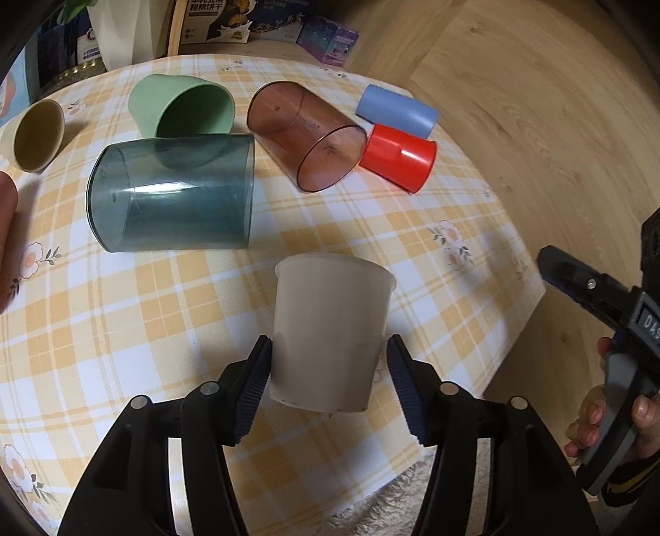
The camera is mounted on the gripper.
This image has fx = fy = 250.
**farther from camera: the point at x=379, y=169 or the teal tumbler near x=173, y=193? Tell me briefly.**
The point at x=379, y=169, I'd say.

**What's the 3D distance the beige cup near x=330, y=334 to the checked tablecloth near x=371, y=230? Measure in mm. Tell me briefly.**
roughly 138 mm

**For this image, determine the depth of the checked tablecloth near x=371, y=230. Measure in mm. Tell me briefly.**
Roughly 212 mm.

**What distance separates the beige cup near x=330, y=334 from the camera? Measure in mm. Tell me briefly.**
Looks like 93 mm.

**The point at x=400, y=440 further away than the point at x=444, y=388? (yes/no)**
yes

**What's the distance to the point at x=174, y=387 from the camera position? Measure in mm. Tell me briefly.**
Depth: 108 mm.

